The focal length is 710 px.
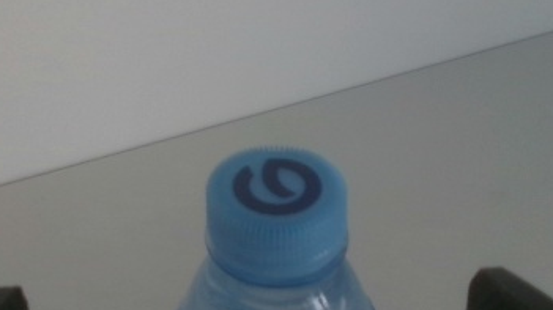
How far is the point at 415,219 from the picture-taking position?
0.403 meters

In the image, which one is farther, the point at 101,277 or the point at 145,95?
the point at 145,95

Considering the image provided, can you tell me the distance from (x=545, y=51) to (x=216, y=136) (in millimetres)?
273

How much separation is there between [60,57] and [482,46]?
0.324 m

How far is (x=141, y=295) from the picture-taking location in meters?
0.354

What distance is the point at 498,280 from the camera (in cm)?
11.1

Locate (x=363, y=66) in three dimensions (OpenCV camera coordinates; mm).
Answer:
(62, -63, 512)

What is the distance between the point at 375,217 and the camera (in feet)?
1.324

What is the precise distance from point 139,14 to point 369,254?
0.612 feet

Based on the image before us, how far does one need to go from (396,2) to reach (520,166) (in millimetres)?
138

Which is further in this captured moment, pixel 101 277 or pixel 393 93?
pixel 393 93

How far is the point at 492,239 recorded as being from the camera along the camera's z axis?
0.390 meters

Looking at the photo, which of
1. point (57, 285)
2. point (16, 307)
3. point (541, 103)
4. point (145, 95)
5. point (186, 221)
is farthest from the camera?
point (541, 103)

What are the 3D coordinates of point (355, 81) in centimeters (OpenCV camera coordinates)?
(5.7, -5.4, 51.8)

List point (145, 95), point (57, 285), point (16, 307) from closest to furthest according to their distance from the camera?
point (16, 307) → point (57, 285) → point (145, 95)

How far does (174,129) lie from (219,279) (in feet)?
0.456

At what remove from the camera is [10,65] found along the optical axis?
387mm

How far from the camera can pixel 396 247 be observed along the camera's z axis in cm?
38.4

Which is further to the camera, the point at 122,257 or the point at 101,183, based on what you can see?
the point at 101,183

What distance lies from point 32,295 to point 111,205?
0.074 m

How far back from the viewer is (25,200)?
0.410m

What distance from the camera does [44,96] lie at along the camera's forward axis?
16.11 inches

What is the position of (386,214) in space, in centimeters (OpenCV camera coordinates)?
(6.2, 3.4, 40.5)
